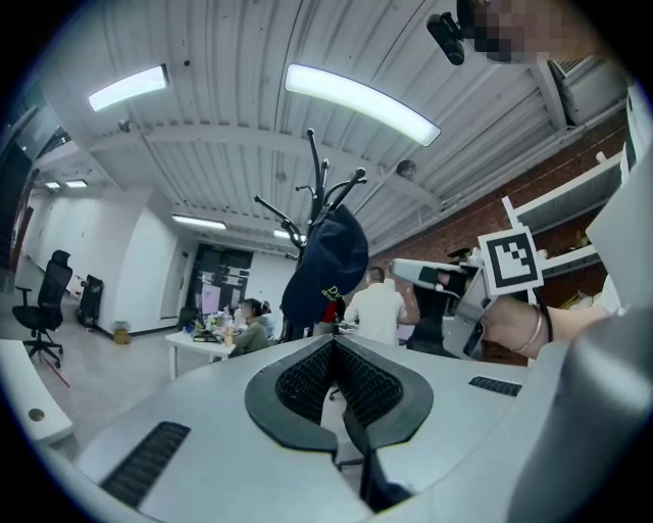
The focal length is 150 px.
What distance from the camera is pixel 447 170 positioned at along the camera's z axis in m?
1.564

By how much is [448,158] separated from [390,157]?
746 millimetres

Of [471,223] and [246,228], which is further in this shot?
[246,228]

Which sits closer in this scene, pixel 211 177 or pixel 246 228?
pixel 211 177

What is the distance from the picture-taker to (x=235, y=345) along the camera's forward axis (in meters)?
1.180

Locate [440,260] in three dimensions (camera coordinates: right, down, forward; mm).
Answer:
(1595, 7, 1976)

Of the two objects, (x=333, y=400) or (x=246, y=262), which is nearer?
(x=333, y=400)

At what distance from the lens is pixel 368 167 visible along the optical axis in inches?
65.28

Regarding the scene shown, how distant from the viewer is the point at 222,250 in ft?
12.494

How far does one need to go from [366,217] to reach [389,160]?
129.1cm

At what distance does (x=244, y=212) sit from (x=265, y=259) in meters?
1.611

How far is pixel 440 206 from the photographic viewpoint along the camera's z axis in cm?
194.1

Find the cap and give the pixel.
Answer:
(327,269)

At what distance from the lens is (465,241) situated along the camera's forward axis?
1.620 metres

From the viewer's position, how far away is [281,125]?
127.2 cm

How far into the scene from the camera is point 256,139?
1278 millimetres

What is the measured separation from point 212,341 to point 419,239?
3.106 m

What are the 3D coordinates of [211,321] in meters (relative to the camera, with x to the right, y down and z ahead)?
(-1.370, 0.701, 1.453)
